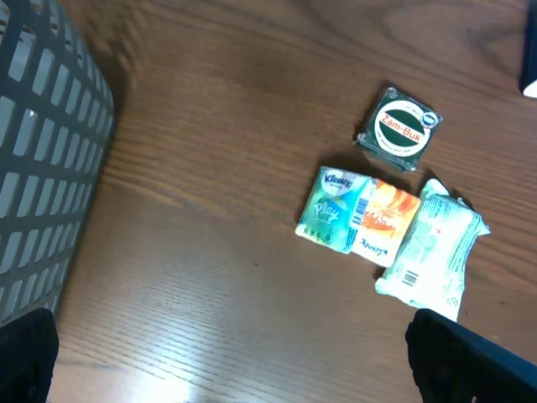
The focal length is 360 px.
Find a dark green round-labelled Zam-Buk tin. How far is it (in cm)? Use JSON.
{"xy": [403, 122], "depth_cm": 35.9}
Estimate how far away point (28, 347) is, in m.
0.086
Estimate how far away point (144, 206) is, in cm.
38.4
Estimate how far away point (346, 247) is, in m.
0.337
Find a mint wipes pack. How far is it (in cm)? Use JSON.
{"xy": [341, 191], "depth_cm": 34.2}
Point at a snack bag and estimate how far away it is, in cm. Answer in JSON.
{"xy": [394, 205], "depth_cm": 35.1}
